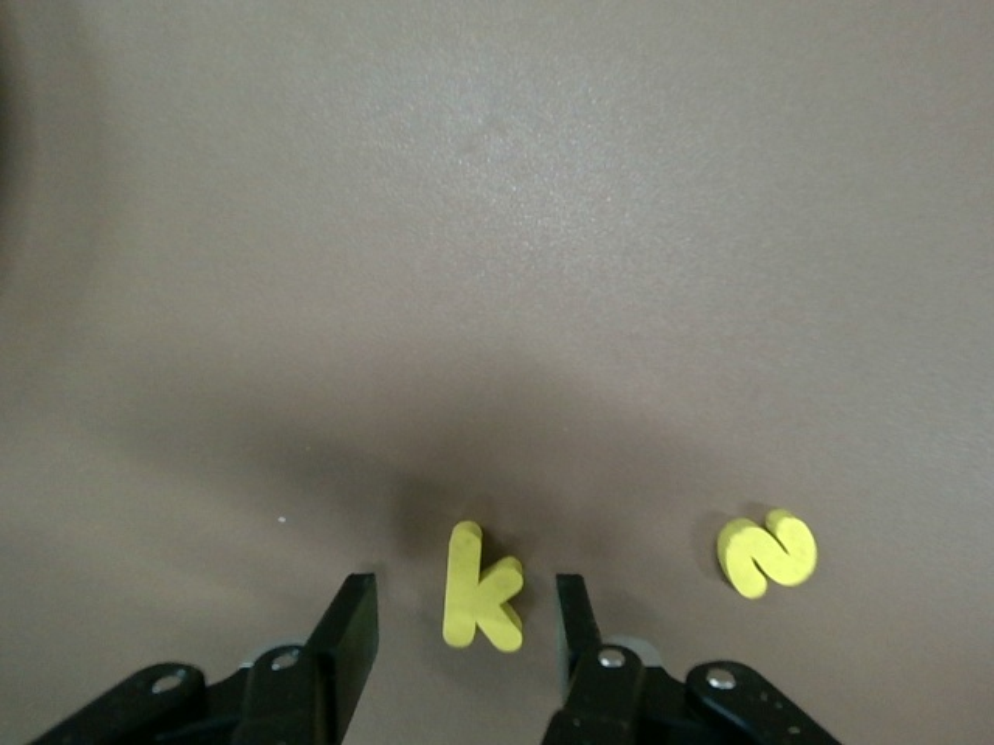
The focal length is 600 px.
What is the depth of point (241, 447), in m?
0.165
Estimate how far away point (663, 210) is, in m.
0.158
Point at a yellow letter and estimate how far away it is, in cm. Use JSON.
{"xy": [477, 596], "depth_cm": 16.3}
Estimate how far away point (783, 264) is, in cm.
16.0
